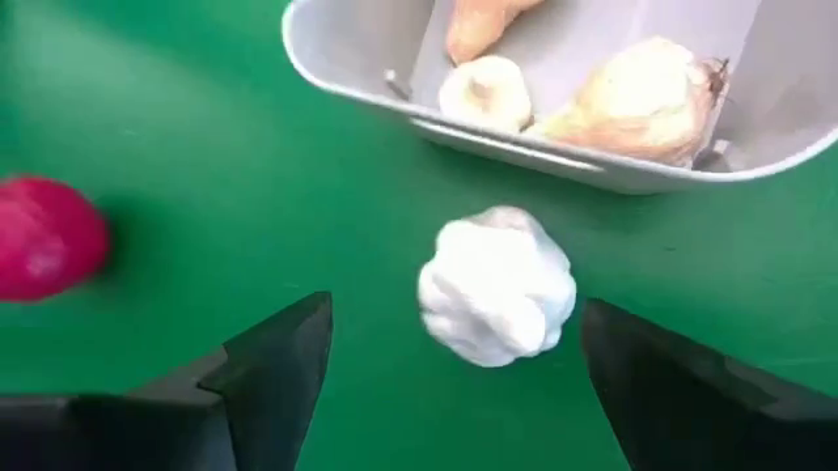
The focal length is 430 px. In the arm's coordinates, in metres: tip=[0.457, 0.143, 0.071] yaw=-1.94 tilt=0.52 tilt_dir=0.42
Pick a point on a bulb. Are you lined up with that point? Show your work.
Bulb: pixel (498, 287)
Going straight down, the gripper lands at: (487, 297)
Gap right in the image ≈ 0.003 m
Gap up in the image ≈ 0.003 m
Image right, in the arm's axes = (cos(yaw), sin(yaw)) = (cos(-1.94), sin(-1.94)) = (-0.361, -0.933)
Image up, in the arm's axes = (-sin(yaw), cos(yaw)) = (0.933, -0.361)
Move = gap right × image right + gap up × image up = 0.003 × (-0.361, -0.933) + 0.003 × (0.933, -0.361) = (0.002, -0.004) m
Target = tip + move = (0.457, 0.143) + (0.002, -0.004) = (0.459, 0.139) m
Length of the move = √(0.002² + (-0.004)²) = 0.004 m
Lined up (within 0.02 m)? 0.004 < 0.02, so yes
